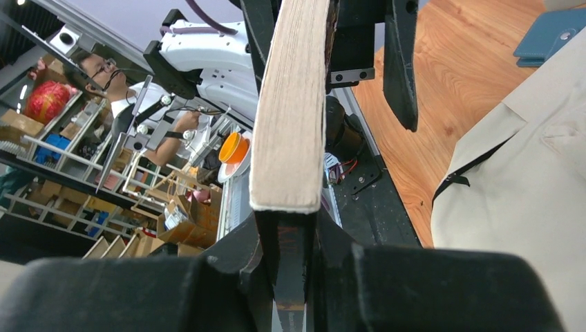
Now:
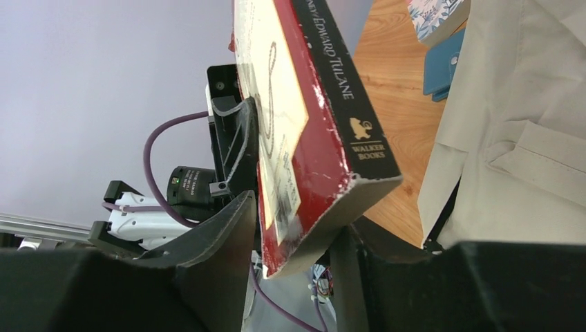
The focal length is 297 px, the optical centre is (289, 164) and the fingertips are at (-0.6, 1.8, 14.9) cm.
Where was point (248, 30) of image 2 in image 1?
out of view
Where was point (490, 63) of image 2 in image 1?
out of view
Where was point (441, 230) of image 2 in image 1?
[465, 171]
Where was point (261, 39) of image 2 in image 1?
out of view
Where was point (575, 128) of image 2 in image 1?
out of view
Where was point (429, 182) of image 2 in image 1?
[475, 132]
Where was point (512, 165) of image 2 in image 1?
[566, 147]
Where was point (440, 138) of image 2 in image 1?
[508, 100]
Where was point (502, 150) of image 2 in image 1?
[563, 132]
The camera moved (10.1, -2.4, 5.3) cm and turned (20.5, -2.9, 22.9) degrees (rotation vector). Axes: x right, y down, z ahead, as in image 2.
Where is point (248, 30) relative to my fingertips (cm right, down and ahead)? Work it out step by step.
Match in image 1: out of view, so can't triangulate
Depth by eye: about 16.6 cm
Right of the camera = (x - centre x) * depth / focal length = (248 - 289) * 16.6 / 297 = -2.3 cm
Down from the camera = (y - centre y) * depth / focal length = (30 - 164) * 16.6 / 297 = -7.5 cm
From the fingertips = (right, down, depth) - fingertips = (-2.3, -7.5, 16.6) - (-0.6, 1.8, 14.9) = (-1.7, -9.3, 1.7) cm
Between the fingers? no
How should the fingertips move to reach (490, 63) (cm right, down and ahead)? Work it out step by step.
Match in image 1: out of view, so can't triangulate
Depth by eye: about 26.1 cm
Right of the camera: about 17.9 cm
Down from the camera: about -8.9 cm
From the fingertips = (right, down, depth) - fingertips = (17.9, -8.9, 26.1) - (-0.6, 1.8, 14.9) = (18.5, -10.7, 11.2) cm
Between the fingers? no
